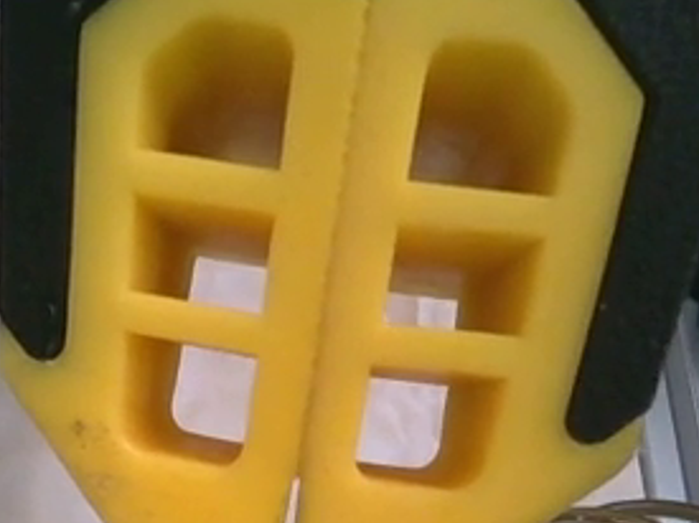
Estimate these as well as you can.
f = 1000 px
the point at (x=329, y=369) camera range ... 78 millimetres
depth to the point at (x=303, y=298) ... 76 millimetres
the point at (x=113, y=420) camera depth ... 79 millimetres
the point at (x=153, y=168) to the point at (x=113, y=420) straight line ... 21 millimetres
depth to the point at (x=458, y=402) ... 88 millimetres
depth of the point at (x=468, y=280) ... 86 millimetres
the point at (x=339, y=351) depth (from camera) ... 78 millimetres
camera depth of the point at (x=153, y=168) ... 75 millimetres
